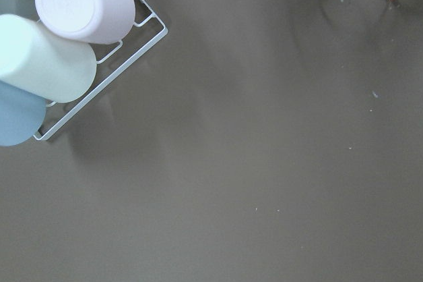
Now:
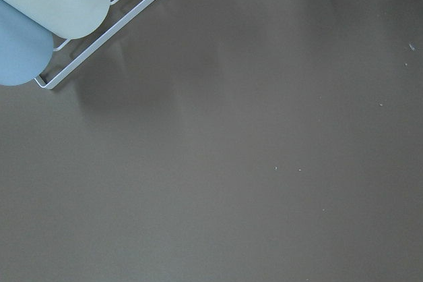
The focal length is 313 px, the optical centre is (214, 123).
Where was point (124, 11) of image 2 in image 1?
[112, 68]
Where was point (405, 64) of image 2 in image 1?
[369, 111]
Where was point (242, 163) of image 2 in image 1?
[223, 206]
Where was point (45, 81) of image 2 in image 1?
[41, 134]
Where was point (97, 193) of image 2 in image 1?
[89, 237]
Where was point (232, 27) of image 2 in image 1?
[210, 81]
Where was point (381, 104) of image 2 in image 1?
[349, 148]
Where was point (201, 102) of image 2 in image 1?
[183, 149]
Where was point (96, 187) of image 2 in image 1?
[89, 231]
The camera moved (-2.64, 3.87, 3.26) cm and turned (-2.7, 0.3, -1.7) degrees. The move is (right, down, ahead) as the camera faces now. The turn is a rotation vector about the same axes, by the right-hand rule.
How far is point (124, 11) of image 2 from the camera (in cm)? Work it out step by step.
Same point in image 1: (112, 68)
Lens distortion: small
With the camera's turn undone = (112, 68) rotated by (2.7, -0.3, 1.7) degrees = (111, 49)
Shift in y = 49 − 11 = 38 px
Pixels from centre = 49 − 123 = -74 px
Depth = (focal length × move down − pixels from centre × move ahead) / shift = (313 × 3.87 − (-74) × 3.26) / 38 = (1211.31 − (-241.24)) / 38 = 1452.55 / 38 = 38.2 cm
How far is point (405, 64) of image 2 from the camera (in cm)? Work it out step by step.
Same point in image 1: (369, 111)
Lens distortion: small
With the camera's turn undone = (369, 111) rotated by (2.7, -0.3, 1.7) degrees = (368, 101)
Shift in x = 368 − 405 = -37 px
Pixels from centre = 368 − 214 = 154 px
Depth = (focal length × move right − pixels from centre × move ahead) / shift = (313 × (-2.64) − 154 × 3.26) / (-37) = (-826.32 − 502.04) / (-37) = -1328.36 / (-37) = 35.9 cm
